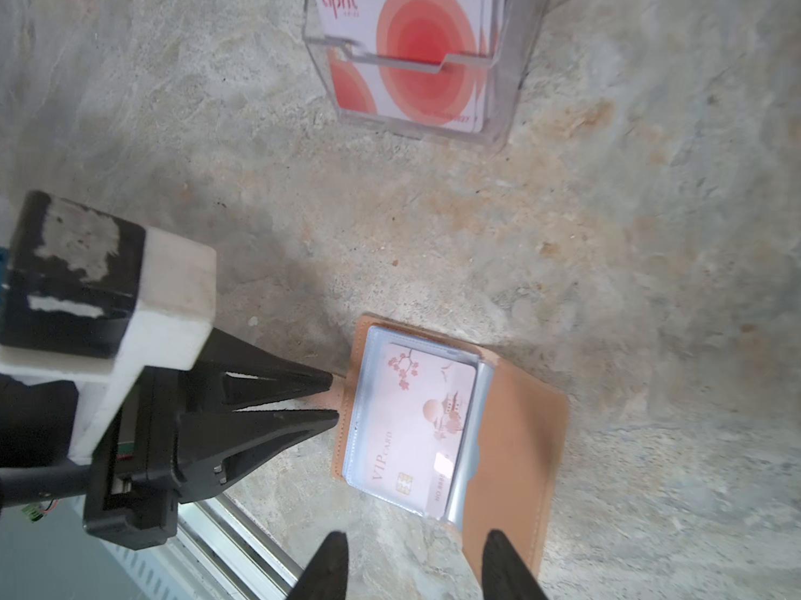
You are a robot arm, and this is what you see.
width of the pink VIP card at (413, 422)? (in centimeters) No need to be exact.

6 centimetres.

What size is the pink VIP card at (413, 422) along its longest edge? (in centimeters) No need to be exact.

9 centimetres.

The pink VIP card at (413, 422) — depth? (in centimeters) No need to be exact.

22 centimetres.

